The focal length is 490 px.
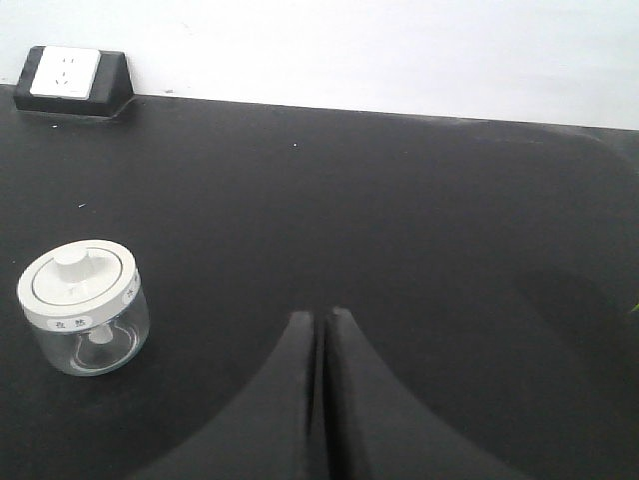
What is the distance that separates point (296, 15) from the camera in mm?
717

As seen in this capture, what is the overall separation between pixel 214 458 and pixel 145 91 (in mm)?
835

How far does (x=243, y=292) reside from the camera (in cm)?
46.5

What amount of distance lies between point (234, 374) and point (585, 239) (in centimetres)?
40.9

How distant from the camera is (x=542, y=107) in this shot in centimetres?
77.3

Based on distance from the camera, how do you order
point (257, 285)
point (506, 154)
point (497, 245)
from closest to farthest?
point (257, 285)
point (497, 245)
point (506, 154)

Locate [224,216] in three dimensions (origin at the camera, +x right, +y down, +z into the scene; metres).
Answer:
(-0.106, -0.008, 0.558)

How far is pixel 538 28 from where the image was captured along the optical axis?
27.49 inches

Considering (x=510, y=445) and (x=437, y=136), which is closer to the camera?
(x=510, y=445)

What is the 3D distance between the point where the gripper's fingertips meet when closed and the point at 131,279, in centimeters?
27.6

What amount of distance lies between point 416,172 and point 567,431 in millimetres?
364

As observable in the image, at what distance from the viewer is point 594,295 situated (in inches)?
18.86

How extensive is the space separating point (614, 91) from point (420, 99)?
0.945ft

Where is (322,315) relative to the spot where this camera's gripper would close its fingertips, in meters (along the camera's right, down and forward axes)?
(0.005, 0.053, 0.325)

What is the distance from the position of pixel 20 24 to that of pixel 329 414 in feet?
2.85

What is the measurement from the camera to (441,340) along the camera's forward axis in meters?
0.43

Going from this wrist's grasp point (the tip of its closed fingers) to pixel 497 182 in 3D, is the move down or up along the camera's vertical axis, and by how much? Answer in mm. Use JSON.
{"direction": "up", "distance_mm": 83}

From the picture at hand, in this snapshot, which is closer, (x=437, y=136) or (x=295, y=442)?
(x=295, y=442)

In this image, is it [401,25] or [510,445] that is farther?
[401,25]

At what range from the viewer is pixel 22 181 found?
1.974 feet

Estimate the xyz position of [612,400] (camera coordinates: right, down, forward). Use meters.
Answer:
(0.231, 0.138, 0.387)

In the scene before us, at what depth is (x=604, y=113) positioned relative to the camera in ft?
2.53

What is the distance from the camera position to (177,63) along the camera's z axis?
0.78m

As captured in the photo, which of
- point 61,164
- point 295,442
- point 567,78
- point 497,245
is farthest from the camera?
point 567,78

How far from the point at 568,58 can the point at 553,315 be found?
0.45 meters

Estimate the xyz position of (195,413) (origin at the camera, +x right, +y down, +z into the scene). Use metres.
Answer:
(-0.090, 0.140, 0.366)

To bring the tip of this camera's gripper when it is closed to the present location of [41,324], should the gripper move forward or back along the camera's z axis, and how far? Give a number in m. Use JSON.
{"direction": "forward", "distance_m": 0.217}
